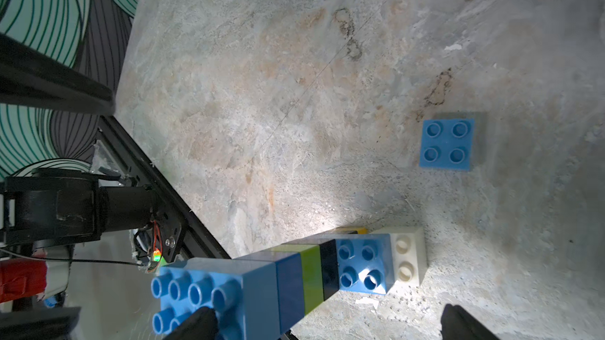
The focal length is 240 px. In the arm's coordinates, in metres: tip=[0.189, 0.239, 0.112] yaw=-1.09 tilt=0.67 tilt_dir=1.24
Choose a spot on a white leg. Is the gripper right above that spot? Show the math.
White leg: at (406, 258)
Where the gripper would land: (370, 273)
Offset right in the picture ~ 0.017 m
Offset up in the picture ~ 0.005 m
Picture right, in the arm's axes = (cos(yaw), sin(yaw)) = (cos(-1.09), sin(-1.09)) = (0.462, -0.887)
Picture up, in the arm's axes = (-sin(yaw), cos(yaw)) = (0.887, 0.462)
Move = offset right * picture right + offset up * picture up = 0.017 * (0.462, -0.887) + 0.005 * (0.887, 0.462) = (0.012, -0.013) m
Goal = tip + move = (0.189, 0.239) + (0.012, -0.013) = (0.201, 0.226) m
Length of the move = sqrt(0.012**2 + (-0.013)**2) = 0.018 m
Lined up (within 0.02 m)? 0.018 < 0.02, so yes
